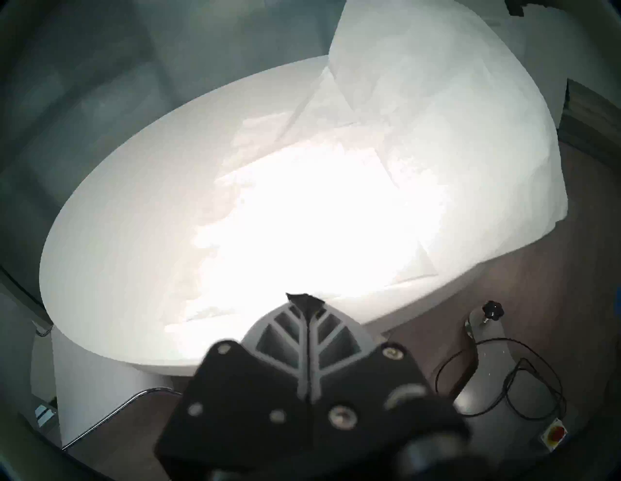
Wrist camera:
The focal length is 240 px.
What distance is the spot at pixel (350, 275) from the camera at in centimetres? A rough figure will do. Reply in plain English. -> The spot at pixel (350, 275) sits 14 cm from the camera.
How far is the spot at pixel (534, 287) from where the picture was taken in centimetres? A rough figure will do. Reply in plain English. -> From the viewpoint of this photo, the spot at pixel (534, 287) is 74 cm away.
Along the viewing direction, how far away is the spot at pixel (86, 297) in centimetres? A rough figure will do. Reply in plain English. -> The spot at pixel (86, 297) lies at roughly 17 cm from the camera.
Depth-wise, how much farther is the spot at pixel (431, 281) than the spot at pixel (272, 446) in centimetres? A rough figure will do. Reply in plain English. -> The distance from the camera to the spot at pixel (431, 281) minus the distance to the spot at pixel (272, 446) comes out to 8 cm.
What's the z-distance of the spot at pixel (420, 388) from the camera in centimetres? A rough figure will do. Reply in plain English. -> Along the camera's viewing axis, the spot at pixel (420, 388) is 6 cm out.
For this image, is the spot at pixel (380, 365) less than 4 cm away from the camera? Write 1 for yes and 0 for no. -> 0
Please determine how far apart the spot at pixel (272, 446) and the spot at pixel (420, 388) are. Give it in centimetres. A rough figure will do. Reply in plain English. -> From the spot at pixel (272, 446) to the spot at pixel (420, 388) it is 4 cm.
